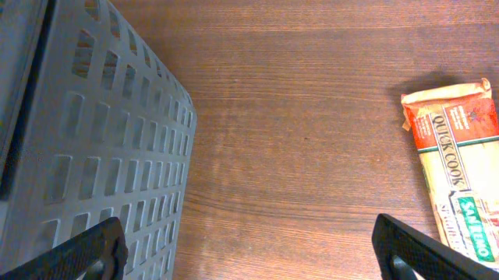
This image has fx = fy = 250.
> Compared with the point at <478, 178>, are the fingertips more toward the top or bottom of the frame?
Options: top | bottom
bottom
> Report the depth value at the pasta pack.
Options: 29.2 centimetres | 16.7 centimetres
29.2 centimetres
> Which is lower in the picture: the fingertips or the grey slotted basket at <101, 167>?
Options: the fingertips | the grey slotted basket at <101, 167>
the fingertips
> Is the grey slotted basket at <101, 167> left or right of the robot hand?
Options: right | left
left
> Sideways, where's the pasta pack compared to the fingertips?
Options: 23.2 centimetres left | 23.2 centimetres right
23.2 centimetres right
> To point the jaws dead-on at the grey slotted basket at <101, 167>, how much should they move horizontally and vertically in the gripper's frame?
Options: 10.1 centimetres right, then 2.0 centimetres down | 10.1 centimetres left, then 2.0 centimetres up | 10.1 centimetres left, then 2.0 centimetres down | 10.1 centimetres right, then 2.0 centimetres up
10.1 centimetres left, then 2.0 centimetres down
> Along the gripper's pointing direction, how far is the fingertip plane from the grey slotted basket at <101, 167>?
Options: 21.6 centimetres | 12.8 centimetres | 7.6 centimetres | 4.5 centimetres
7.6 centimetres
